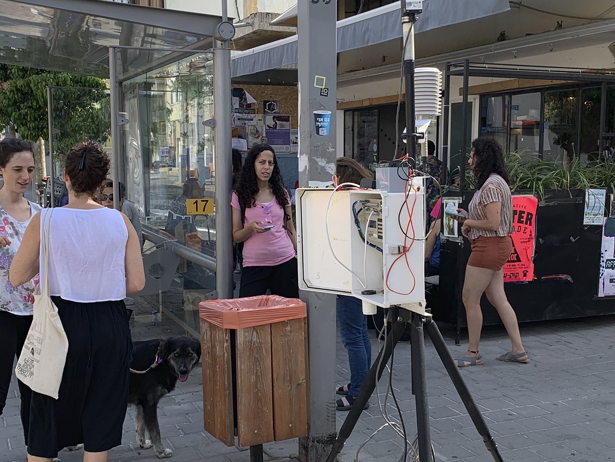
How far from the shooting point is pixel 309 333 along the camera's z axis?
409 centimetres

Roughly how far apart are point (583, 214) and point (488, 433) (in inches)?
188

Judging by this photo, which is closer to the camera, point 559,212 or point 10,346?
point 10,346

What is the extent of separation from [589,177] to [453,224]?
5.39 ft

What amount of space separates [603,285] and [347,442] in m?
4.00

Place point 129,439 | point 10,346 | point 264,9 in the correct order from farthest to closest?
point 264,9, point 129,439, point 10,346

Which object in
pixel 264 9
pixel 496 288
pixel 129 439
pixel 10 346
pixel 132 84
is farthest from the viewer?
pixel 264 9

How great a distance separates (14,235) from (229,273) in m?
1.82

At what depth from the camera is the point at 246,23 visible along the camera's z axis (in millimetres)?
13065

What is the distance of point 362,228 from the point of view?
9.51 ft

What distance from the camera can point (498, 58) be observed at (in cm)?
987

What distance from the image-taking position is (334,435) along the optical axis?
4222 millimetres

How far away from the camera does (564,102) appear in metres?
9.22

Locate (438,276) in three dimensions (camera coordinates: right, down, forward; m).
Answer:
(1.31, 0.46, 7.31)

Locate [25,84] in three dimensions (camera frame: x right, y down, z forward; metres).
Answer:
(-4.35, -2.25, 11.57)

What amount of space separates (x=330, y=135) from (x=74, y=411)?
1934 millimetres

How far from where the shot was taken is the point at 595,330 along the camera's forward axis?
7381 millimetres

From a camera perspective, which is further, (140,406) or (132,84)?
(132,84)

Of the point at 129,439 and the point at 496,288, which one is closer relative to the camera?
the point at 129,439

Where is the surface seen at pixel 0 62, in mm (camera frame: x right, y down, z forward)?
(-3394, -1863, 8303)

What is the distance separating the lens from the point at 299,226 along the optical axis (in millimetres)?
3226

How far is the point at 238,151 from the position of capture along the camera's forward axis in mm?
6589

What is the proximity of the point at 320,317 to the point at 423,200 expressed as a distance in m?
1.47
